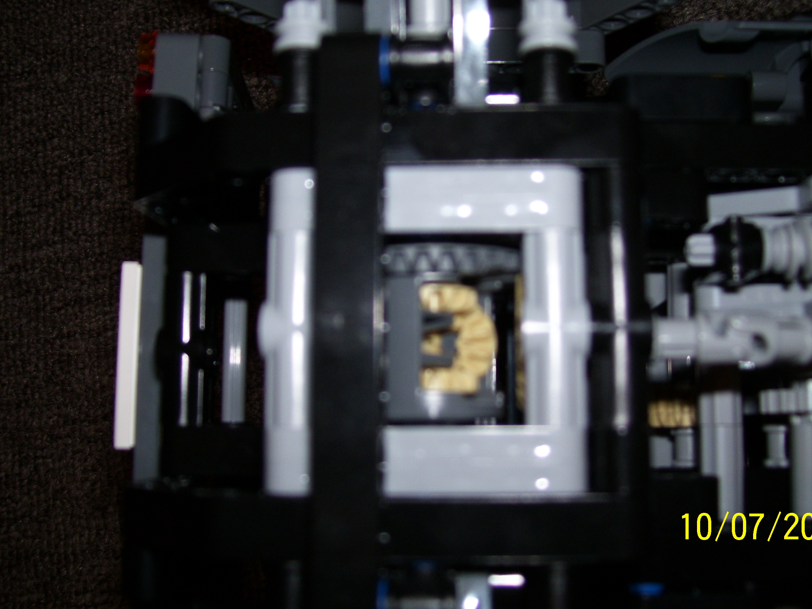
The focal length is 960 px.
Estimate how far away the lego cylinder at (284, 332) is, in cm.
12.0
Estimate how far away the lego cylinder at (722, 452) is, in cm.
16.7
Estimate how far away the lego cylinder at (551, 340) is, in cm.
12.0
